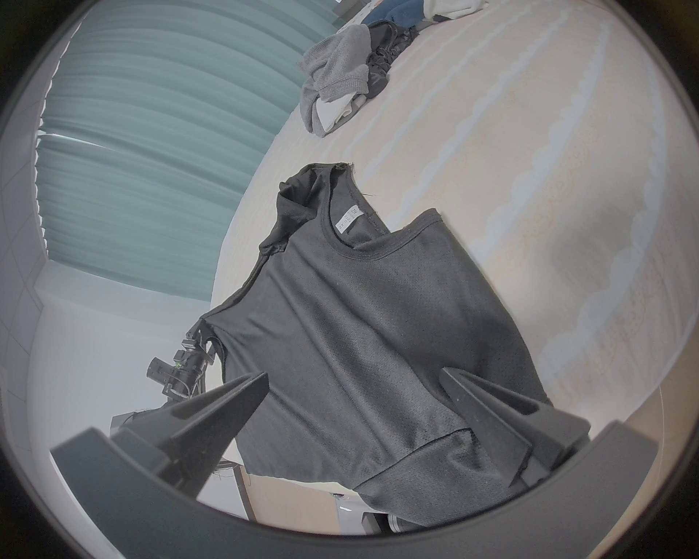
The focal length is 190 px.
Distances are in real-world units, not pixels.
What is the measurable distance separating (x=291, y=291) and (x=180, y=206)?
1856 millimetres

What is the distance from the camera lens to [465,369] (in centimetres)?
8.8

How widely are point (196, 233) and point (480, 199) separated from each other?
7.060 feet

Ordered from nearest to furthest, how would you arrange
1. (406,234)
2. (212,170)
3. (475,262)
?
(475,262) < (406,234) < (212,170)

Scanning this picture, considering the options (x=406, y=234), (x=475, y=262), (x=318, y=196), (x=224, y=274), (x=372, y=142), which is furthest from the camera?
(x=224, y=274)

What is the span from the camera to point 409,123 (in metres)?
0.168

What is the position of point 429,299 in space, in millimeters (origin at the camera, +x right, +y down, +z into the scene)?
(52, 12, 115)

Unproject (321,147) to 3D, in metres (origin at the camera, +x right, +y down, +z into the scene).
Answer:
(-0.052, -0.253, 0.314)

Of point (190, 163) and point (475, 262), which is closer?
point (475, 262)

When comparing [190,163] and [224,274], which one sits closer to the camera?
[224,274]

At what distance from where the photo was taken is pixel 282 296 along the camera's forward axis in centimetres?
26.7

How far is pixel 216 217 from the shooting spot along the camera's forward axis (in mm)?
1482

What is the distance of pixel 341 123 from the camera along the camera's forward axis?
27.9 centimetres

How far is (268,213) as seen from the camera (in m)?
0.448

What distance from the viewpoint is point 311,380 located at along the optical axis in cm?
17.8

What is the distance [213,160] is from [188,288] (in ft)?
5.487

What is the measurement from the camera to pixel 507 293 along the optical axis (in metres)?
0.087

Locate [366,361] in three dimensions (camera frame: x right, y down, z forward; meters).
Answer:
(0.014, 0.062, 0.137)

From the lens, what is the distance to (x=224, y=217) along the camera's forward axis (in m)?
1.513

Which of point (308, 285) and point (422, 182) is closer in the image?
point (422, 182)

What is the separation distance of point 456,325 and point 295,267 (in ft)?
0.687

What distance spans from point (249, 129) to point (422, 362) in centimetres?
167.8

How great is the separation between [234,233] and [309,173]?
2.808 feet
